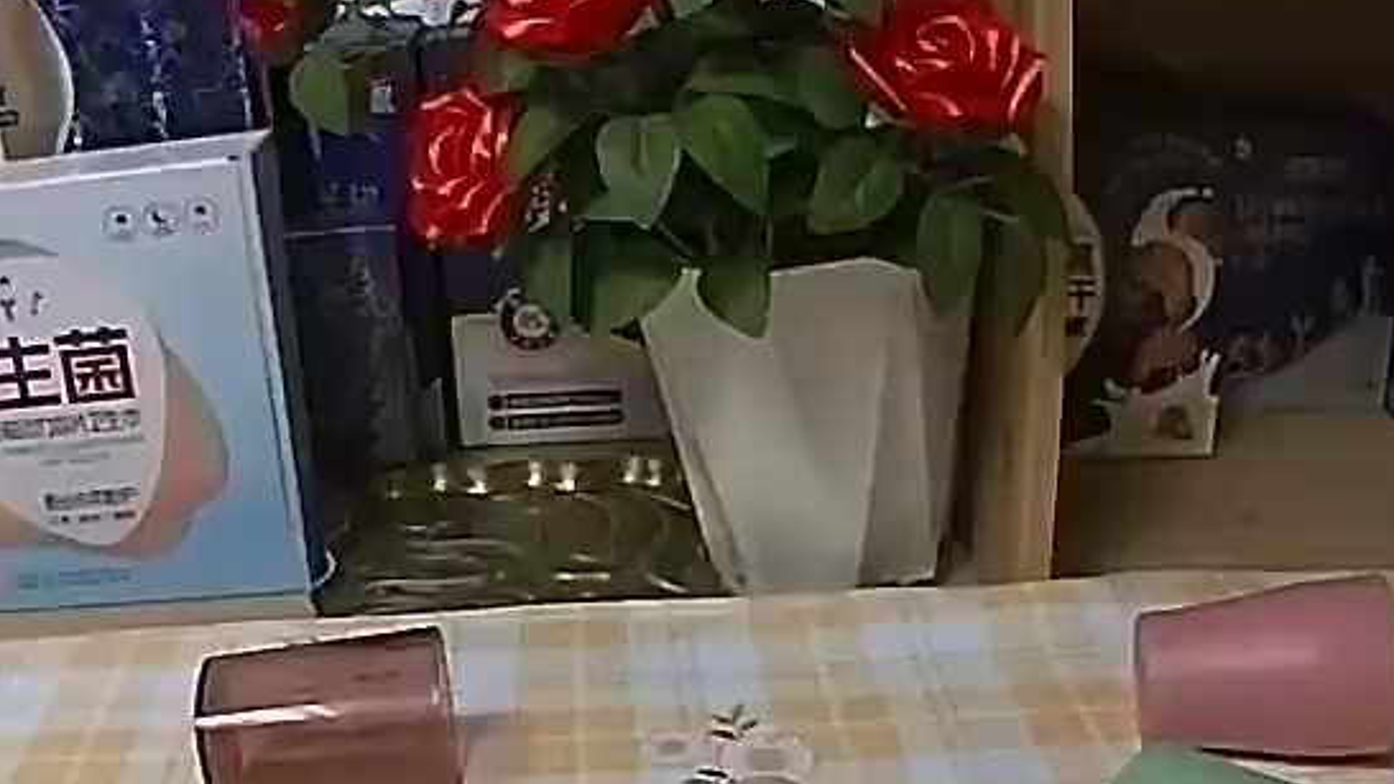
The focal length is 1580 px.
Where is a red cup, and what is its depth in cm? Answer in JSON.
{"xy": [1275, 675], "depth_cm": 54.3}
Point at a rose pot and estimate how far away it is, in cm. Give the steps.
Pixel: (820, 435)
Opposite edges: (677, 442), (956, 412)
Span in pixels = √((956 - 677)² + (442 - 412)²) = 281 px
True span ≈ 13.3 cm
Depth = focal length × true span / span in pixels = 1580 × 13.3 / 281 = 74.8 cm
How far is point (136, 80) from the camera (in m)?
0.817
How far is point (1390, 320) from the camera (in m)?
0.915
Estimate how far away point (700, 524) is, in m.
0.801
